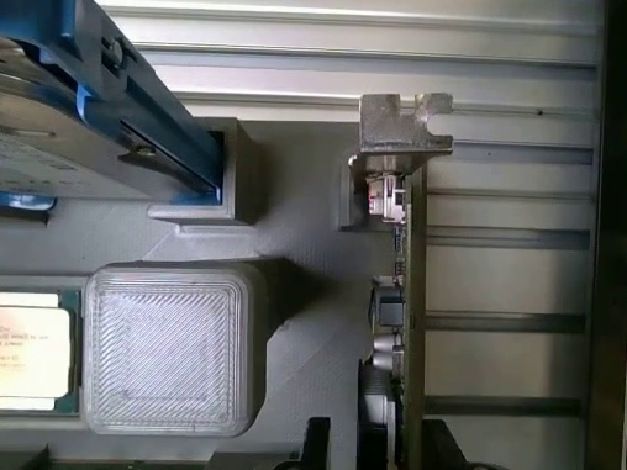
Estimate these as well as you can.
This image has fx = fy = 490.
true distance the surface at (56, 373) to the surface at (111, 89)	15.4 cm
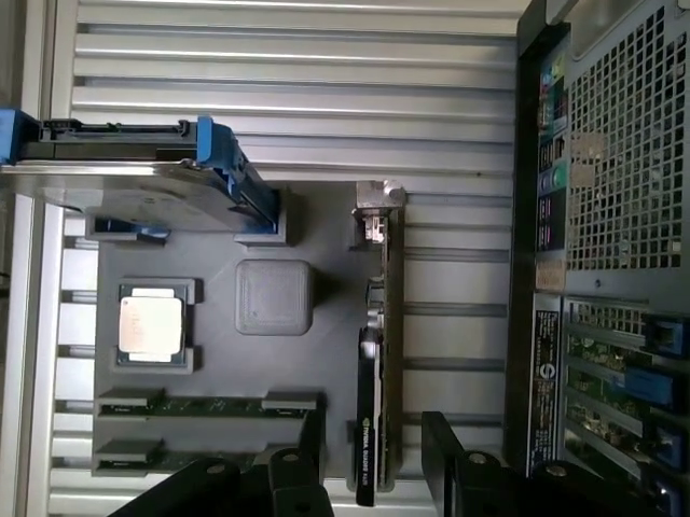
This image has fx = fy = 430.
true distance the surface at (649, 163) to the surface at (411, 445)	22.5 cm
